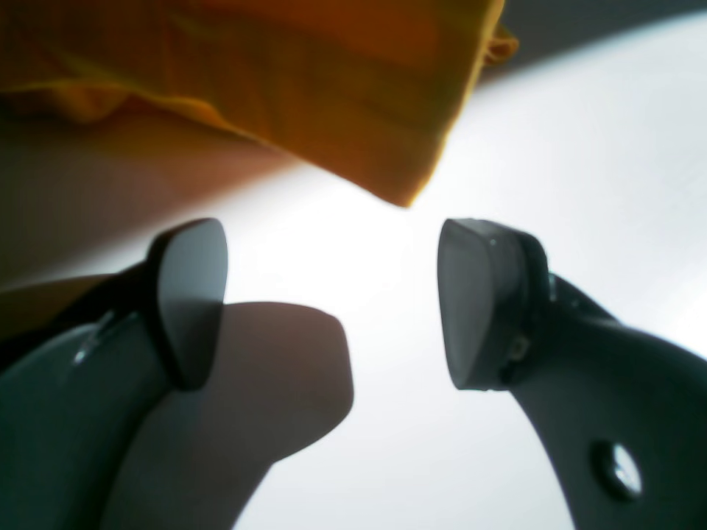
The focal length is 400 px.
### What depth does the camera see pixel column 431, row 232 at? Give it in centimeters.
Roughly 14.0cm

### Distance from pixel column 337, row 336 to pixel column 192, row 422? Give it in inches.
Roughly 1.8in

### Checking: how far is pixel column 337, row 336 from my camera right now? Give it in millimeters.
Roughly 120mm

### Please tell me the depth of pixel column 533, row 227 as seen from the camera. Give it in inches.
Roughly 5.8in

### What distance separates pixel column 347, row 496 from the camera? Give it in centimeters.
Roughly 10.4cm

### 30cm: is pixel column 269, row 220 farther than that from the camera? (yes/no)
No

